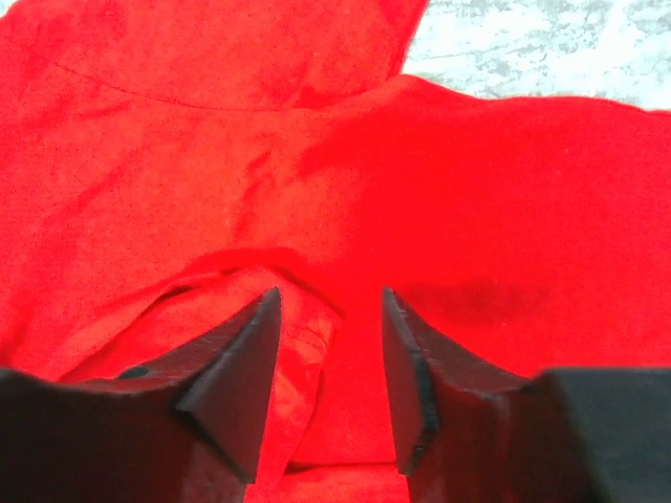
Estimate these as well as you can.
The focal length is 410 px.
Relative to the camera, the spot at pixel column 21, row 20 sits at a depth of 21.2 cm.
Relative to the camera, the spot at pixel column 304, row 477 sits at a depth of 22.1 cm.
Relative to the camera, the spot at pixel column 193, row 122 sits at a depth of 21.5 cm.
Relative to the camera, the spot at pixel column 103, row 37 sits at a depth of 21.3 cm.
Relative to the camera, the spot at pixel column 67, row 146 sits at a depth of 21.6 cm.
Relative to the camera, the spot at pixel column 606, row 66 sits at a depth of 21.2 cm.
